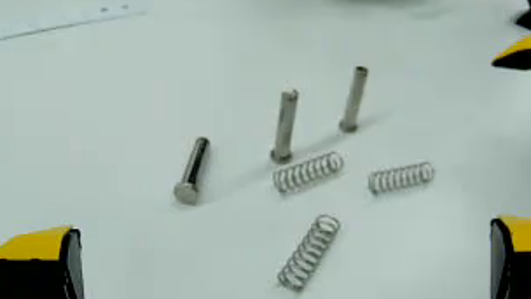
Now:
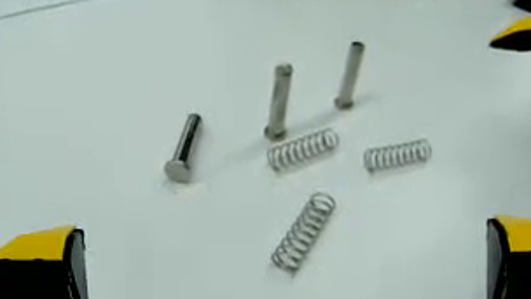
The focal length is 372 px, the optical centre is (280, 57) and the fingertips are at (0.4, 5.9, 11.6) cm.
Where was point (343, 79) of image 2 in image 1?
[347, 103]
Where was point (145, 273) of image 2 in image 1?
[152, 290]
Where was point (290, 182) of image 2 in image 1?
[296, 204]
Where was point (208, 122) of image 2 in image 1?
[215, 145]
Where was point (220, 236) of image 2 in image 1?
[228, 256]
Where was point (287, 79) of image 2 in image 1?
[293, 104]
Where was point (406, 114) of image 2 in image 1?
[409, 135]
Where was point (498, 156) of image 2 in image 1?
[499, 174]
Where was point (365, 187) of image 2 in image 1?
[370, 209]
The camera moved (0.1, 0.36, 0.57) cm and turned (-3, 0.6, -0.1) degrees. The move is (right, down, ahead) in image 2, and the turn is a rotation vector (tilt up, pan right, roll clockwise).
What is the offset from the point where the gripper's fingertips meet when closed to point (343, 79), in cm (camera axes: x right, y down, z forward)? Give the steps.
Same point in image 1: (347, 103)
Lens distortion: small
Without the rotation = (347, 103) rotated by (3, -0.6, 0.1) degrees = (343, 83)
Disparity in y = 83 − 79 = 4 px, too small to triangulate
Estimated depth ≈ 31.1 cm
Right of the camera = (x − centre x) × depth / focal length = (343 − 280) × 31.1 / 372 = 5.3 cm
Down from the camera = (y − centre y) × depth / focal length = (79 − 57) × 31.1 / 372 = 1.8 cm
From the fingertips = (right, down, depth) − fingertips = (5.3, 1.8, 31.1) − (0.4, 5.9, 11.6) = (4.9, -4.1, 19.5) cm
Would closing now pinch that exact spot? no
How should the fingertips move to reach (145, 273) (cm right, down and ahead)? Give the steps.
Same point in image 1: (152, 290)
Lens distortion: too large to triangulate
Estimated depth ≈ 16.1 cm
Right of the camera ≈ -7.0 cm
Down from the camera ≈ 11.3 cm
From the fingertips = (right, down, depth) − fingertips = (-7.0, 11.3, 16.1) − (0.4, 5.9, 11.6) = (-7.4, 5.4, 4.5) cm
Would closing now pinch that exact spot? no
